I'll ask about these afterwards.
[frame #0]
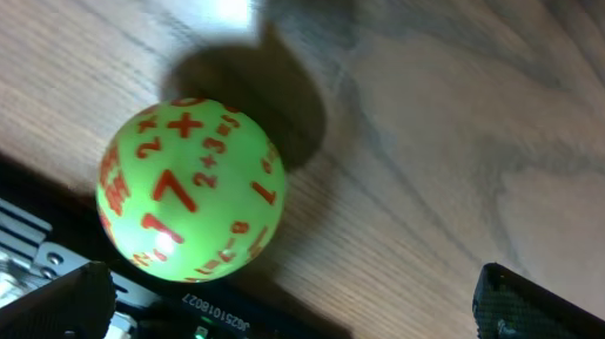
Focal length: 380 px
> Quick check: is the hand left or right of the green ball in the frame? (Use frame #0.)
right
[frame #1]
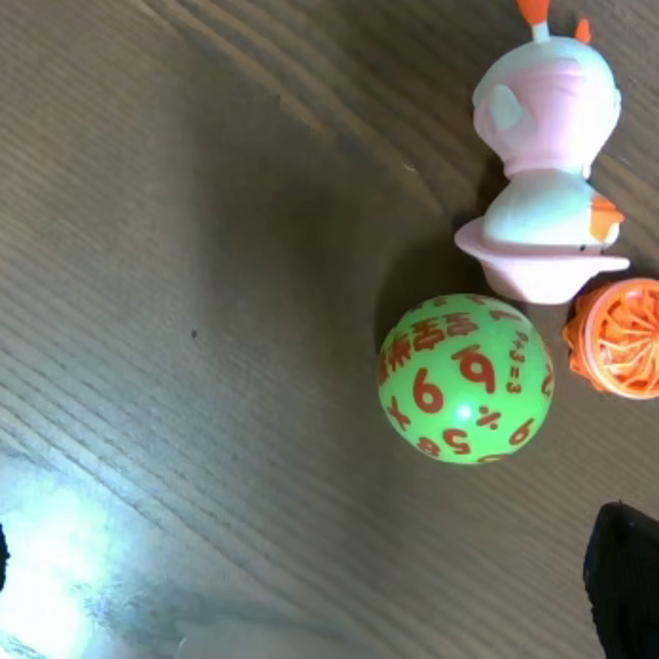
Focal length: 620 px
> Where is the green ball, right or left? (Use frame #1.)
right
